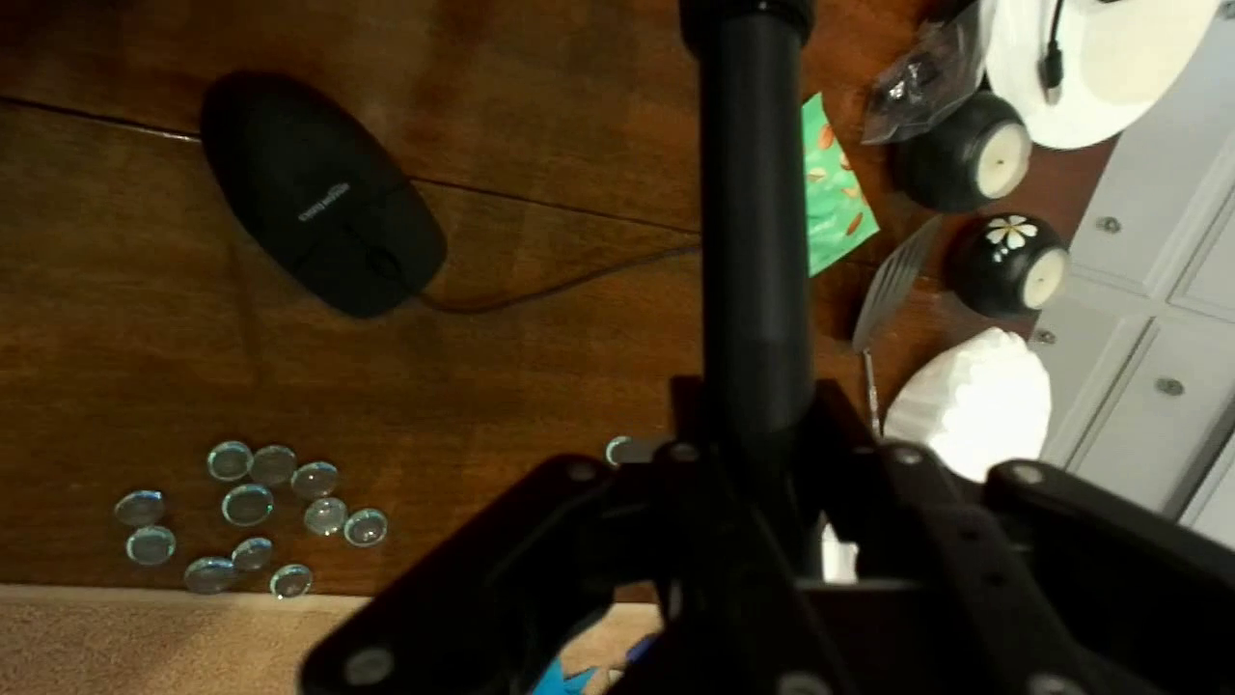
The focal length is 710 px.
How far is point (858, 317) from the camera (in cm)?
46.3
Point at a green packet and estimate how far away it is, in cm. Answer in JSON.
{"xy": [842, 225], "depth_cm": 39.4}
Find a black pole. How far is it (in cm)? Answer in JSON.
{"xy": [744, 35], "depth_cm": 15.5}
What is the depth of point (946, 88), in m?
0.36
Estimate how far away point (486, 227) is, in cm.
33.0
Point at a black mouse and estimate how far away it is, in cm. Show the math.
Location: (323, 199)
Edges: (260, 243), (370, 133)
Apparent size = √((370 − 260)² + (243 − 133)²) = 156 px
Actual size ≈ 5.9 cm
Distance from the camera = focal length × actual size / apparent size = 710 × 5.9 / 156 = 26.9 cm
